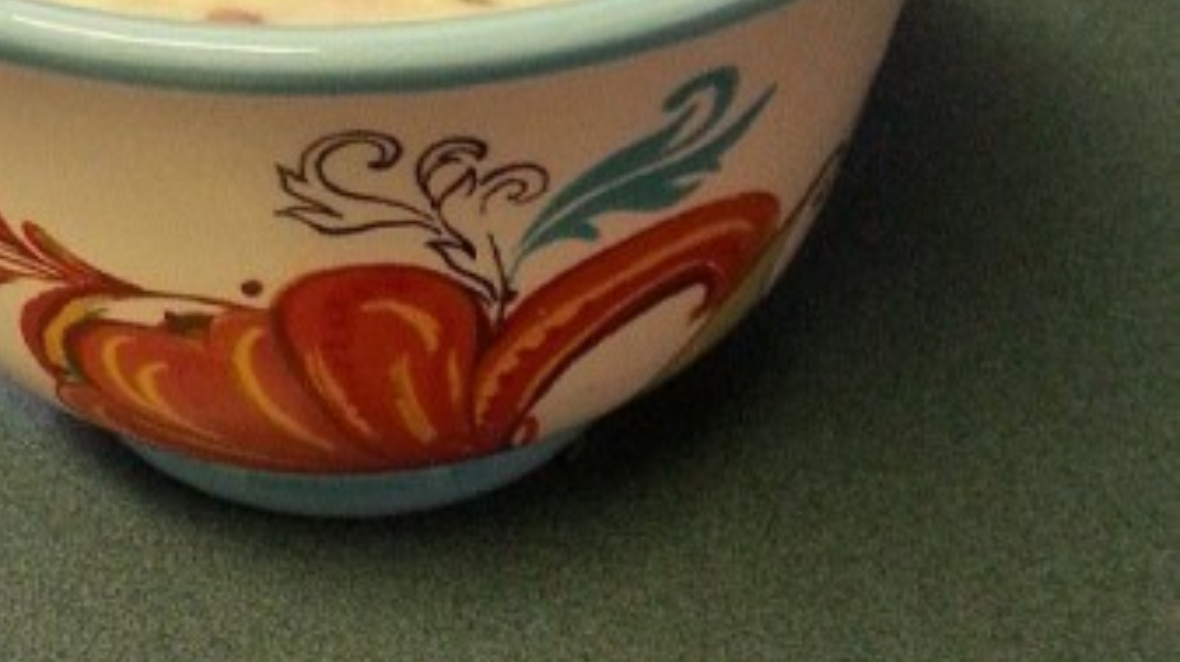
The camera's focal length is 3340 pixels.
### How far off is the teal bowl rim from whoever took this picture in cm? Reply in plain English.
Depth: 25.7 centimetres.

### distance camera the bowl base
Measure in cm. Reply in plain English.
The camera is 30.8 centimetres from the bowl base.

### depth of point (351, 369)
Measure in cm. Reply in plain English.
Estimated at 28.4 centimetres.

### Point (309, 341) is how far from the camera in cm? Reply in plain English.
Close to 28.2 centimetres.

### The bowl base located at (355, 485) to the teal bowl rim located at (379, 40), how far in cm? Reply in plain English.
Around 6.7 centimetres.

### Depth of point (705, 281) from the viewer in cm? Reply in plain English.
Close to 29.1 centimetres.

